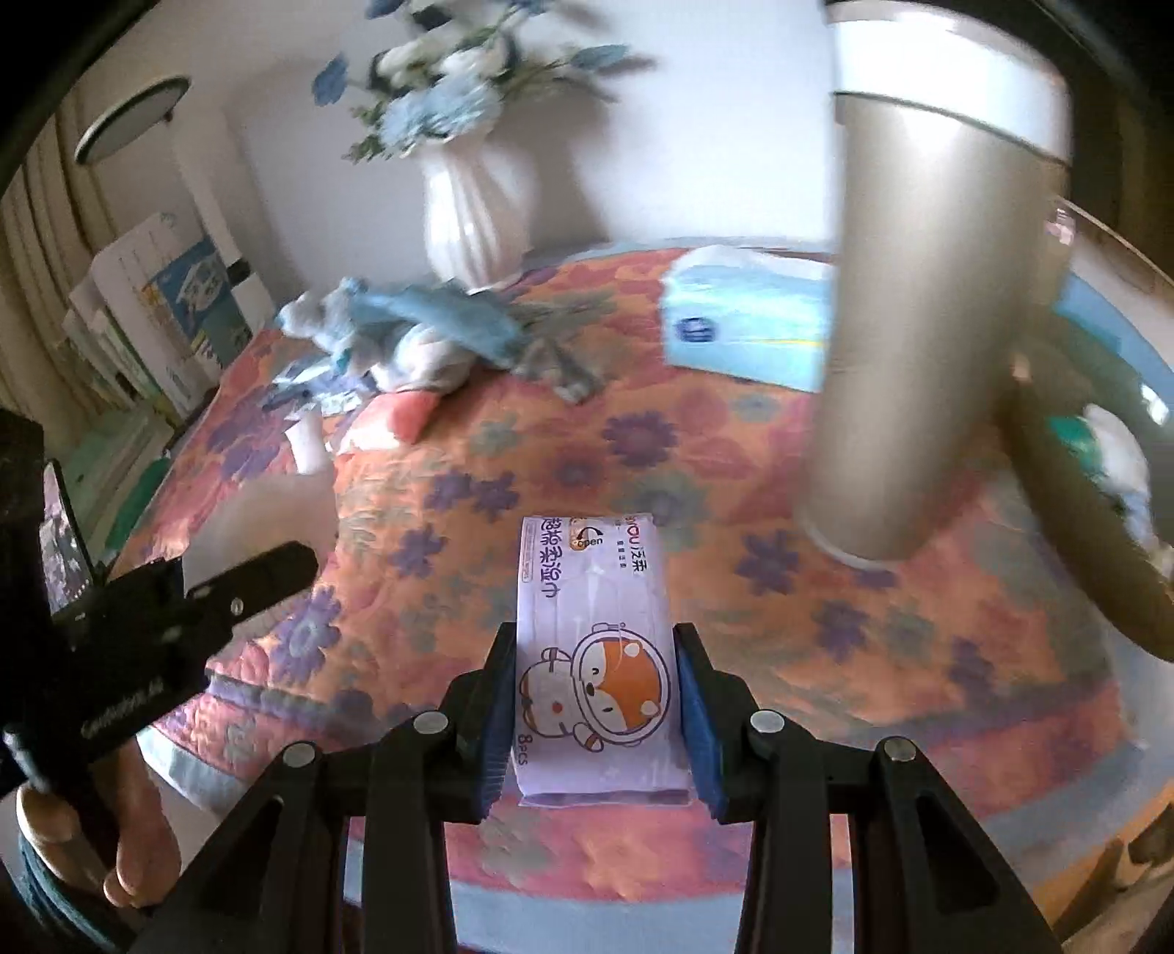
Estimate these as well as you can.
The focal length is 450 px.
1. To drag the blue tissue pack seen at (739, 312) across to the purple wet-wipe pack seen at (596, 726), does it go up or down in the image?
down
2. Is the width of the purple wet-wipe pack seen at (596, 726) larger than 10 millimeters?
yep
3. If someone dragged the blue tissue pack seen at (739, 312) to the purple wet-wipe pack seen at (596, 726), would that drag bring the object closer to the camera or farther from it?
closer
